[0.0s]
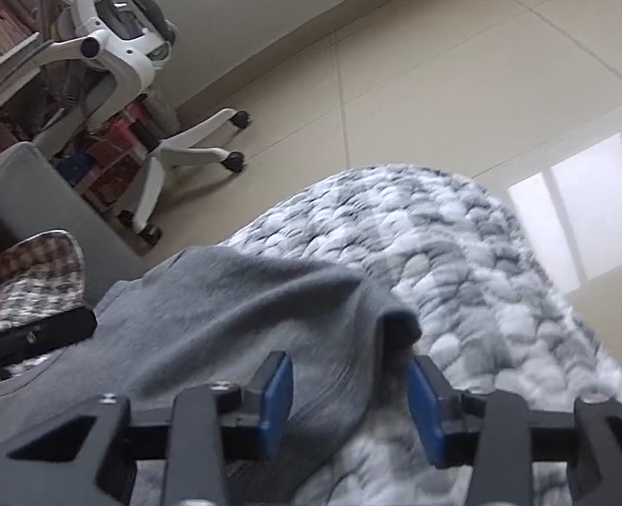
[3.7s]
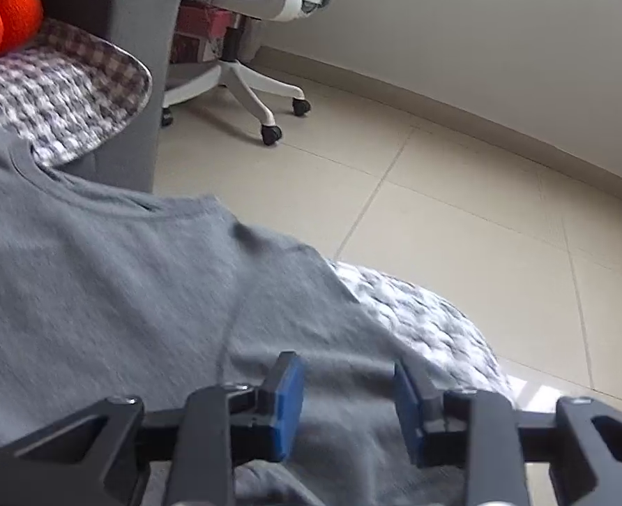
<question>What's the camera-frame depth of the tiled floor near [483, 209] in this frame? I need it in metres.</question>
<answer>about 1.501 m</answer>
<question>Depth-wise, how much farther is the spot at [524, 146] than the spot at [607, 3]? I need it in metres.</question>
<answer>about 0.375 m</answer>
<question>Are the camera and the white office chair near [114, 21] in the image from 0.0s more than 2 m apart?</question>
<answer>no</answer>
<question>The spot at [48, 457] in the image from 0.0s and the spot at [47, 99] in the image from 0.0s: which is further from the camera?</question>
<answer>the spot at [47, 99] in the image from 0.0s</answer>
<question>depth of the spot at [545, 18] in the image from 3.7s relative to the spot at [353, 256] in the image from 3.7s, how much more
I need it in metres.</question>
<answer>about 0.605 m</answer>
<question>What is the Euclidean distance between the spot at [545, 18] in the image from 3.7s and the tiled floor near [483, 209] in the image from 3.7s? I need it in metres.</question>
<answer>about 0.915 m</answer>
